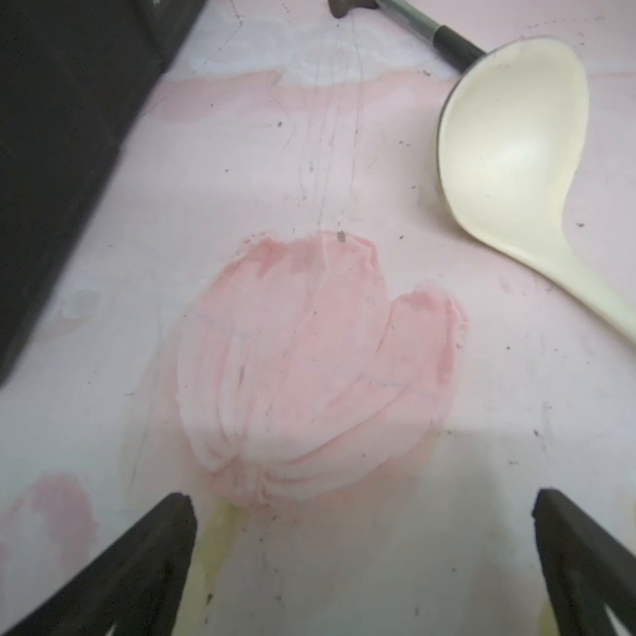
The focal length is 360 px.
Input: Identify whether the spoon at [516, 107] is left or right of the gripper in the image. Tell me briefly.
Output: Right, as far as I can tell.
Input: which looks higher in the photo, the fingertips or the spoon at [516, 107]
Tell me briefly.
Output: In the photo, the spoon at [516, 107] appears higher than the fingertips.
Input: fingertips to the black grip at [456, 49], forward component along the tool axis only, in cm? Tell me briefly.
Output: 19 cm.
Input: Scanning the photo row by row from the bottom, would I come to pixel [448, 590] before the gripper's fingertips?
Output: Yes.
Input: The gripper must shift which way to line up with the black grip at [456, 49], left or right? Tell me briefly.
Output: Right for the black grip at [456, 49].
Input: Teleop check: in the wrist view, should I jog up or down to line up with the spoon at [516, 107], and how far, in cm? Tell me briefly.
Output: Should be 9 cm up.
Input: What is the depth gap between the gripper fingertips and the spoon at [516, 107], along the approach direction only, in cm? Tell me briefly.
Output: Close to 10 cm.
